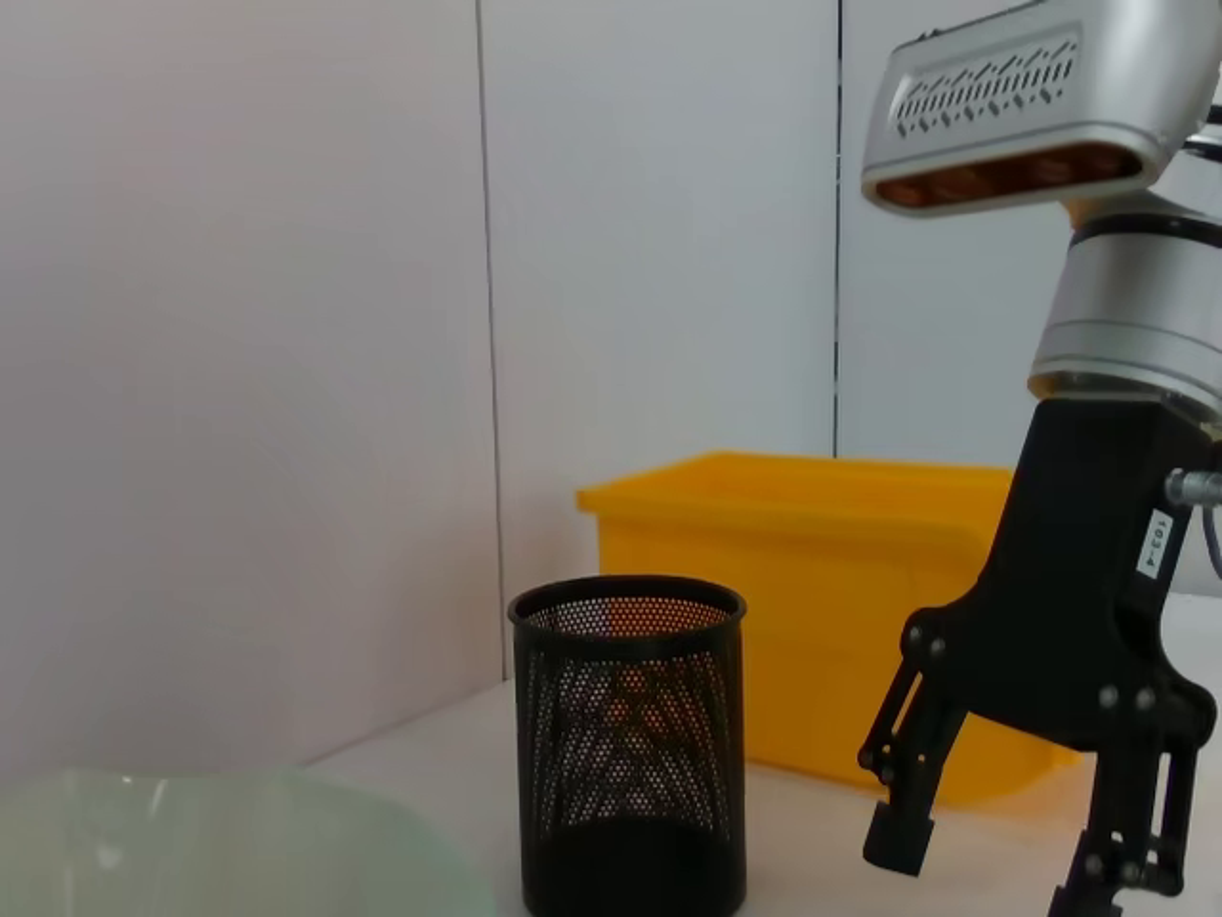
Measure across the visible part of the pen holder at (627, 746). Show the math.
Actual span ≈ 7.6 cm
Opposite edges: (518, 746), (743, 746)
Apparent span = 743 - 518 = 225 px
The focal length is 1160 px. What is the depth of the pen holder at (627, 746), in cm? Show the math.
Distance from the camera = focal length × actual span / apparent span = 1160 × 7.6 / 225 = 39.2 cm
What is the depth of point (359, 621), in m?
0.548
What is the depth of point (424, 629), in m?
0.583
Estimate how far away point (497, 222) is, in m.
0.610
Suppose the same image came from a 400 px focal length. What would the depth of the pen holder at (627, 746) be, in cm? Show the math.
Distance from the camera = focal length × actual span / apparent span = 400 × 7.6 / 225 = 13.5 cm
